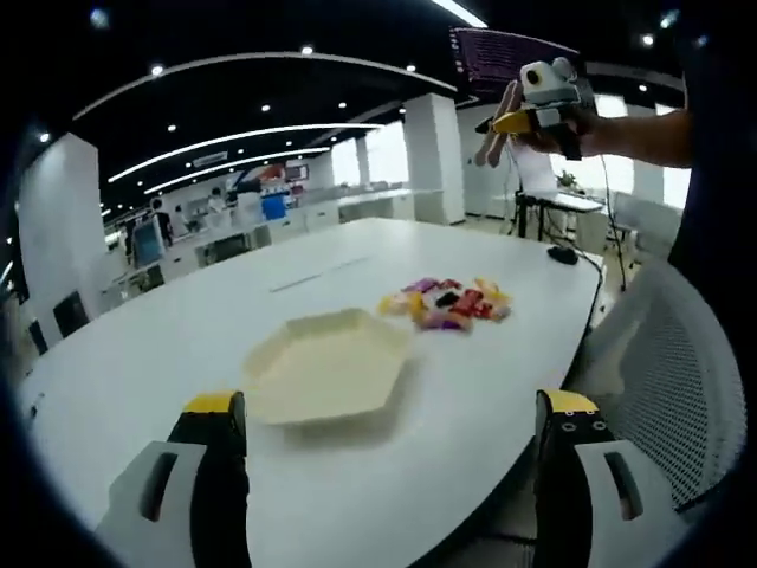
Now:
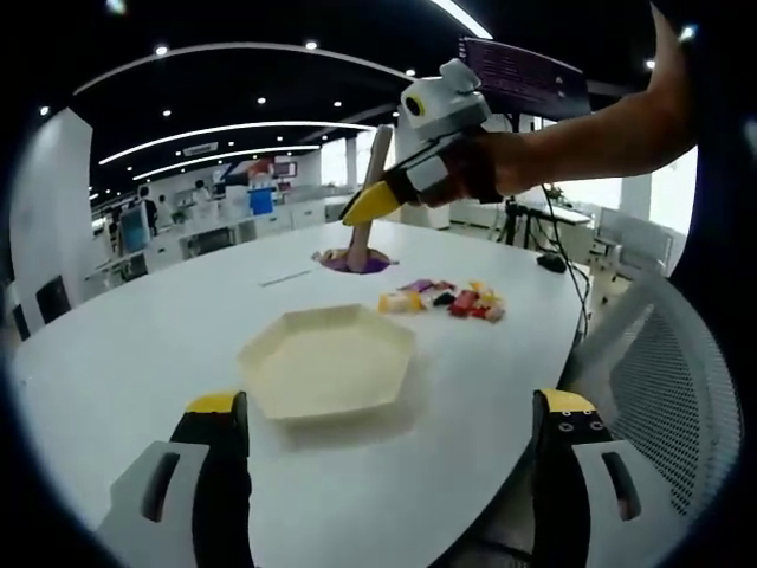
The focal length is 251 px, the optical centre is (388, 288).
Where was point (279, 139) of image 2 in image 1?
[288, 143]
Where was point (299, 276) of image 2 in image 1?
[309, 280]
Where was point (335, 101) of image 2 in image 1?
[339, 102]
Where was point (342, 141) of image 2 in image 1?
[352, 141]
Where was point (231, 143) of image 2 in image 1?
[240, 151]
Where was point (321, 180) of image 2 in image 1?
[333, 181]
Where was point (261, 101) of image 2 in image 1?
[266, 108]
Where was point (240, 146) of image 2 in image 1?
[250, 153]
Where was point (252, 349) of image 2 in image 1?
[255, 357]
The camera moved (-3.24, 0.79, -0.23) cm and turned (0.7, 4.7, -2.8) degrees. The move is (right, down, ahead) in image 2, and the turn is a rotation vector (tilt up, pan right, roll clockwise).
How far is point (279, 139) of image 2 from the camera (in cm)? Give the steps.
Same point in image 1: (288, 143)
Lens distortion: too large to triangulate
Estimated depth ≈ 508.0 cm
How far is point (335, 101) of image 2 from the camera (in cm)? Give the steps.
Same point in image 1: (339, 102)
Lens distortion: too large to triangulate
Estimated depth ≈ 381.9 cm
